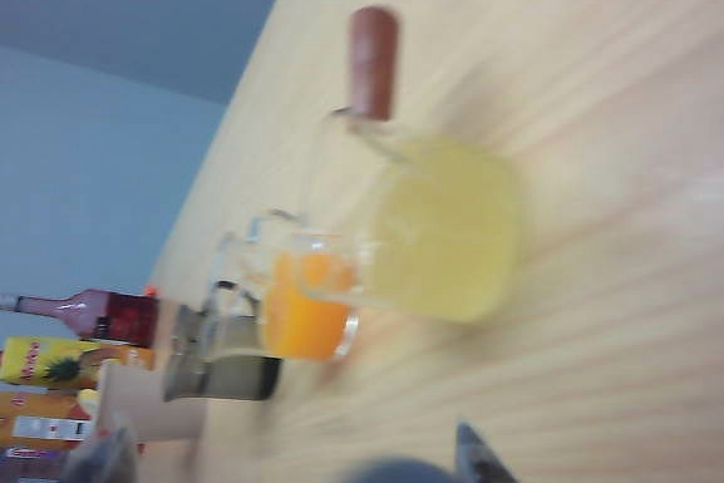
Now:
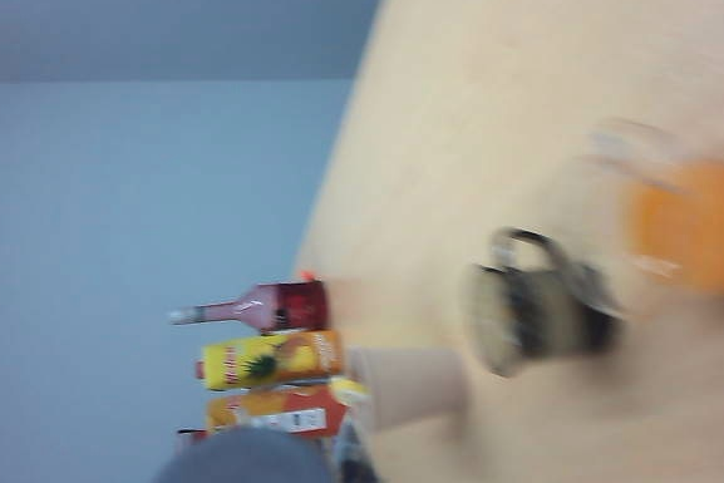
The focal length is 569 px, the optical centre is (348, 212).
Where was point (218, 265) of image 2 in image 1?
[79, 262]
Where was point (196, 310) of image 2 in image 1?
[16, 299]
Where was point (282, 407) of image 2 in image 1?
[67, 412]
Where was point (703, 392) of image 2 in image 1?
[297, 440]
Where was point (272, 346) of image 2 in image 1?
[80, 352]
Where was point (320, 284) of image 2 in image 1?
[156, 302]
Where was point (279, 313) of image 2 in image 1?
[101, 320]
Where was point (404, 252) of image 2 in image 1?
[205, 285]
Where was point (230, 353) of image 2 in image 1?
[33, 348]
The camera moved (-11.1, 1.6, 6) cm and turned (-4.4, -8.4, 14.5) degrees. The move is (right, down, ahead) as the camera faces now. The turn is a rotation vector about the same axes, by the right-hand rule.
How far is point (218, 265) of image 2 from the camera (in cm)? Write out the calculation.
In image 1: (79, 262)
Lens distortion: small
With the camera's turn undone = (79, 262) rotated by (4.4, 8.4, -14.5) degrees = (190, 269)
Shift in x = 190 − 218 = -28 px
Pixels from centre = 190 − 348 = -158 px
Depth = (focal length × move right − pixels from centre × move ahead) / shift = (569 × (-11.1) − (-158) × 6) / (-28) = (-6315.9 − (-948)) / (-28) = -5367.9 / (-28) = 191.7 cm
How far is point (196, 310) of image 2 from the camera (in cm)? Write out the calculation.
In image 1: (16, 299)
Lens distortion: small
With the camera's turn undone = (16, 299) rotated by (4.4, 8.4, -14.5) degrees = (146, 315)
Shift in x = 146 − 196 = -50 px
Pixels from centre = 146 − 348 = -202 px
Depth = (focal length × move right − pixels from centre × move ahead) / shift = (569 × (-11.1) − (-202) × 6) / (-50) = (-6315.9 − (-1212)) / (-50) = -5103.9 / (-50) = 102.1 cm
